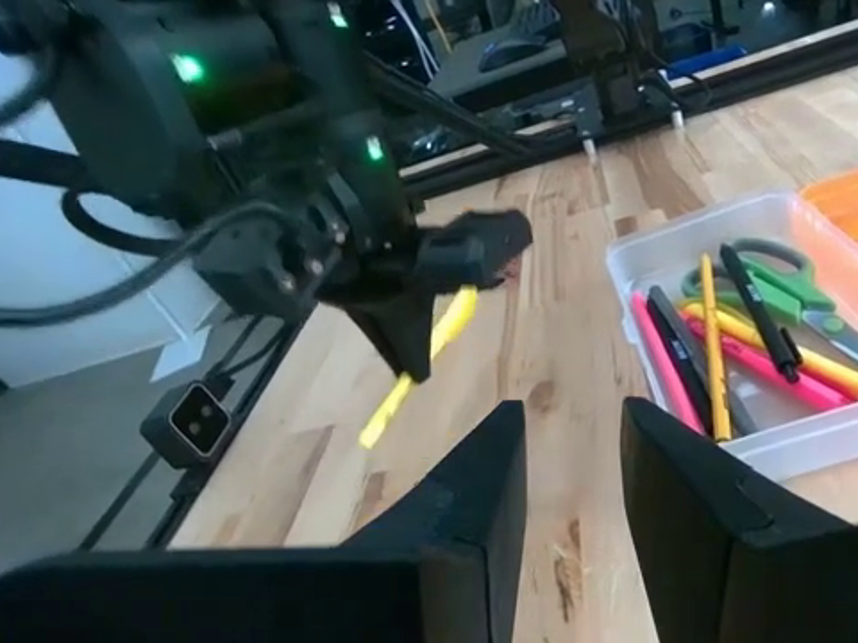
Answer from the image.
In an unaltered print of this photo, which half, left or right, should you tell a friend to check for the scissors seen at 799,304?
right
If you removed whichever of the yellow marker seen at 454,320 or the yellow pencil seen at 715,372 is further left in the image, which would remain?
the yellow pencil
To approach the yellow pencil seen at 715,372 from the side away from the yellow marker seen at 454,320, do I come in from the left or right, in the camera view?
right
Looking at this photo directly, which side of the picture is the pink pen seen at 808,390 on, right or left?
right
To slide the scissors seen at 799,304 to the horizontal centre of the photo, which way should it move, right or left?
left
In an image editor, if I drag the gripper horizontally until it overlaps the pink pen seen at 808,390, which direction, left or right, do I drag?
right
